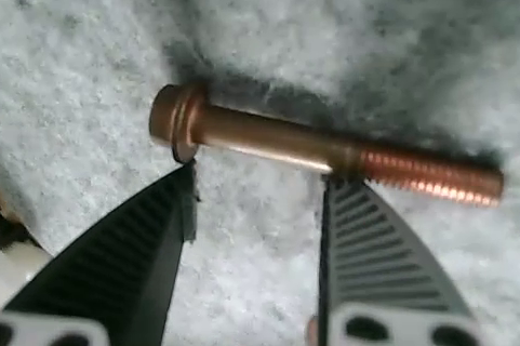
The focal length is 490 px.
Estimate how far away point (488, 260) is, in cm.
13.6
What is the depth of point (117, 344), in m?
0.078
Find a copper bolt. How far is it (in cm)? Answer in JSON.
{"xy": [296, 142], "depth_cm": 12.3}
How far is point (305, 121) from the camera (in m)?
0.129
